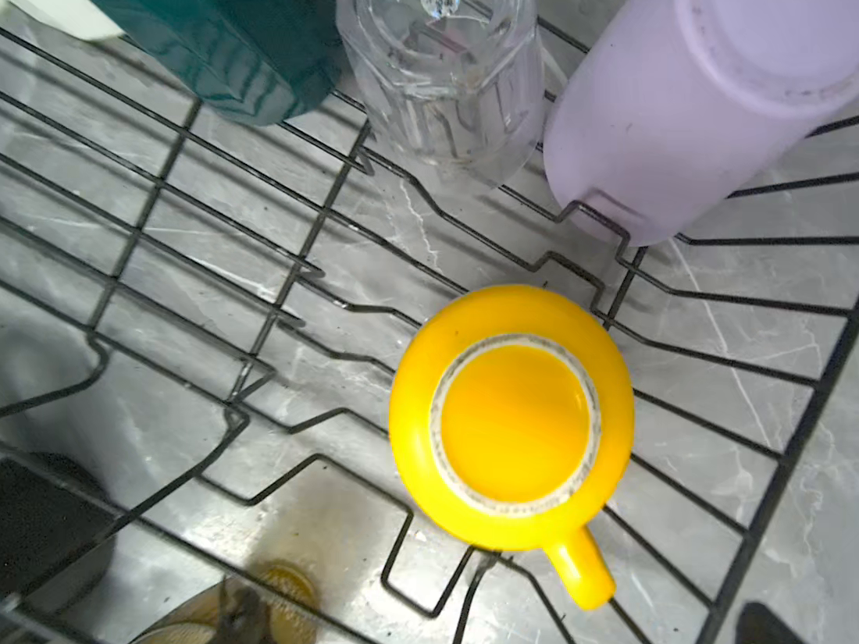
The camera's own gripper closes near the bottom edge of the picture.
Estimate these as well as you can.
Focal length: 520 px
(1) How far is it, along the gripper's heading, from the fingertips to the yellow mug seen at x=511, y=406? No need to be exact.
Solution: Around 0.07 meters to go.
